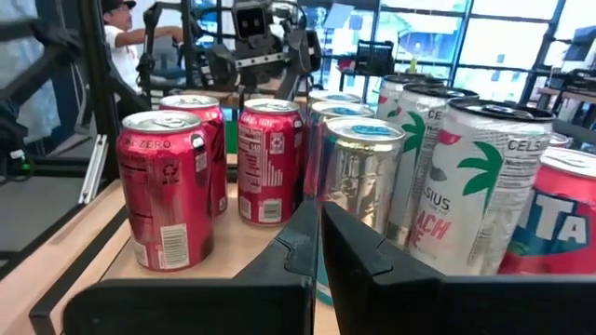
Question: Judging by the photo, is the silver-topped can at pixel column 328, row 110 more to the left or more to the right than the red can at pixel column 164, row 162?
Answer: Right

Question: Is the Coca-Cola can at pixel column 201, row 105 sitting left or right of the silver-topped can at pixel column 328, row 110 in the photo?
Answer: Left

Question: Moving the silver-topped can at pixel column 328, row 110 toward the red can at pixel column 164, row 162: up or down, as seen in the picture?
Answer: Down

